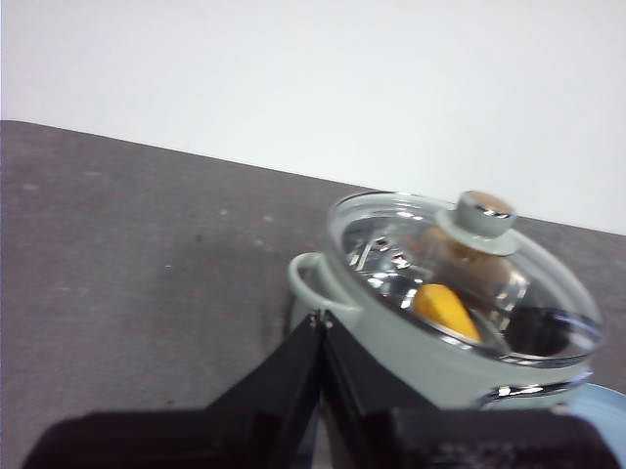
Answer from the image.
Operator: Could you check which is nearer to the camera, the surface at [244, 118] or the steamer at [392, 342]?
Robot: the steamer at [392, 342]
Operator: How much distance lies between the steamer at [392, 342] and the yellow corn at [446, 311], point to point?
Robot: around 13.1 centimetres
Operator: depth from camera for the surface at [55, 204]
Robot: around 53.8 centimetres
Operator: Which is the far one, the yellow corn at [446, 311] or the surface at [29, 411]?
Robot: the yellow corn at [446, 311]
Operator: Depth of the surface at [187, 110] from the viewer?
Robot: around 74.8 centimetres
Operator: Please estimate how far the surface at [29, 411] lies from the surface at [244, 118].
Robot: around 57.0 centimetres
